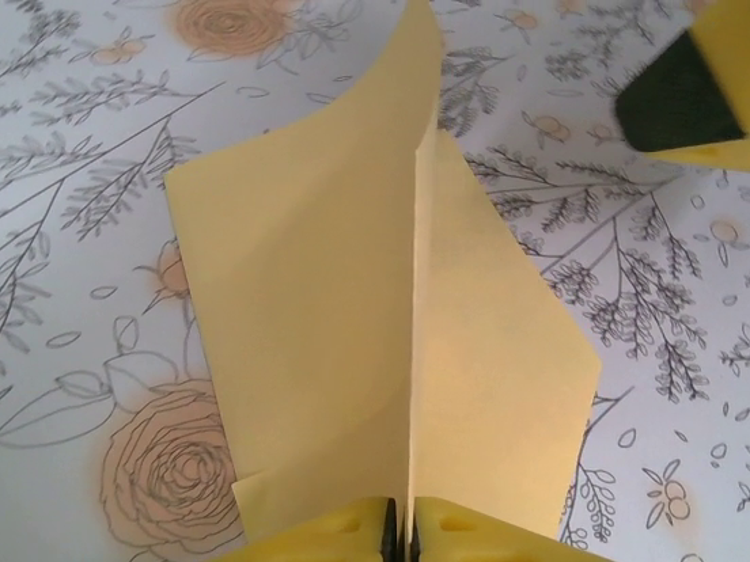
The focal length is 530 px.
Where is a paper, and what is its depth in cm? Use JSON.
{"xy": [306, 251], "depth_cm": 14.1}
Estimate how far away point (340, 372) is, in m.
0.127
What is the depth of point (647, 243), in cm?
16.5
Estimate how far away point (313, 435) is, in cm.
12.0
